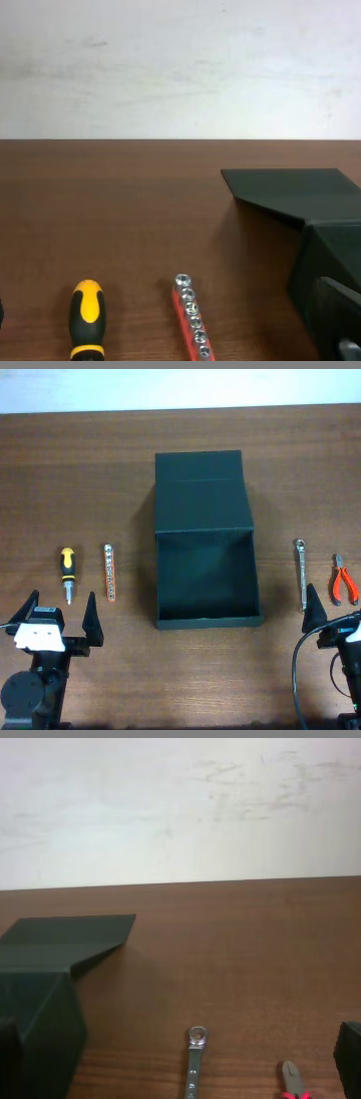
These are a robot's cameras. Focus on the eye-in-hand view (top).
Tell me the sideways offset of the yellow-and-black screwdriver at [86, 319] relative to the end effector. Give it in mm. Left: 55 mm
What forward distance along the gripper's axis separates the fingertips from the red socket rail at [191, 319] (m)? ~0.118 m
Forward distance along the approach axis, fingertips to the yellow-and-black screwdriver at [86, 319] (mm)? ~109 mm
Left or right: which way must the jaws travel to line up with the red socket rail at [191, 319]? Right
